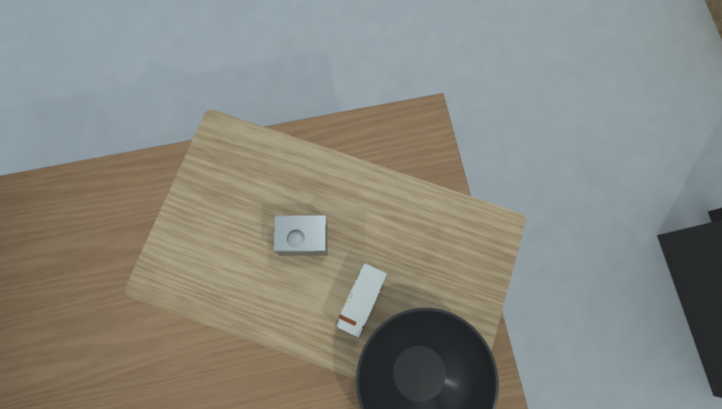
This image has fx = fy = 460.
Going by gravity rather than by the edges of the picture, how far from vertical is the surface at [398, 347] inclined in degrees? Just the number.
55

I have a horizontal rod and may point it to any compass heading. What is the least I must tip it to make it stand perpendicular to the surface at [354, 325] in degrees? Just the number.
90

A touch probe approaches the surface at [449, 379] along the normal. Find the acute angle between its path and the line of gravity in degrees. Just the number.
32

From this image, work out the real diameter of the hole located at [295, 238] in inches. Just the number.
1.1

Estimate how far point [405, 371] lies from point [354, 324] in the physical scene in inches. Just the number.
4.6

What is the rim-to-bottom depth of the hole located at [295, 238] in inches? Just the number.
0.5

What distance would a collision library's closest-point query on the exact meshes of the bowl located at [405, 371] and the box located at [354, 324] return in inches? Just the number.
0.6

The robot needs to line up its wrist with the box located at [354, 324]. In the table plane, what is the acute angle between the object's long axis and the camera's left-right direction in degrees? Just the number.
65

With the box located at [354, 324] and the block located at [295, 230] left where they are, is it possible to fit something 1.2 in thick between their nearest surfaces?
Yes.

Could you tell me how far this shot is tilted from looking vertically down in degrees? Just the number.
13

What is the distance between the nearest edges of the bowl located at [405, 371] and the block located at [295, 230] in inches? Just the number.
5.3

